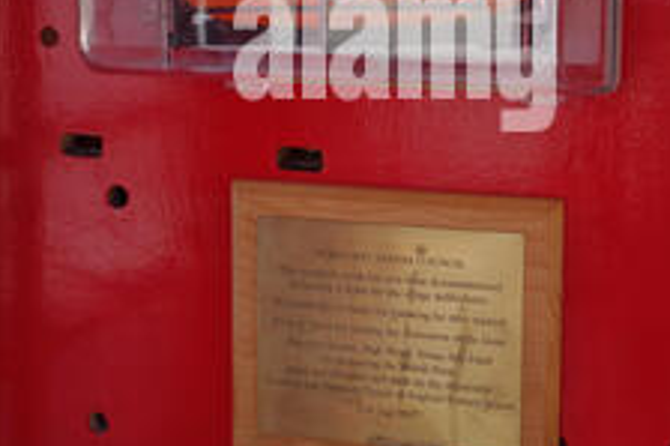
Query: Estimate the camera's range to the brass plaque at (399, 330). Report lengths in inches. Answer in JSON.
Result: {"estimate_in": 38.7}
